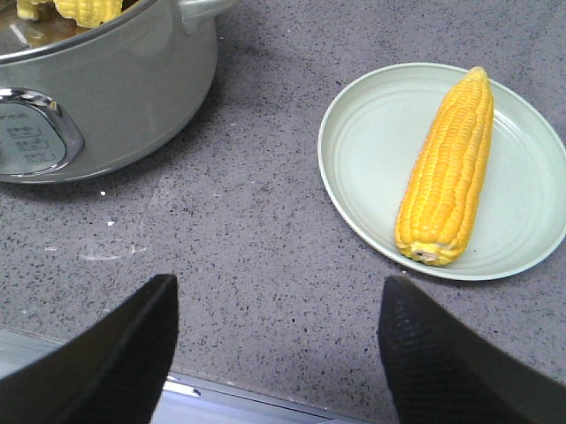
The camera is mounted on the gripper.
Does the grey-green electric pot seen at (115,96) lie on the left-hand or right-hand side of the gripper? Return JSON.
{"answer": "left"}
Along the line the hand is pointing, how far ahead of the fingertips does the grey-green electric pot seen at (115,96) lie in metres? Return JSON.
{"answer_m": 0.173}
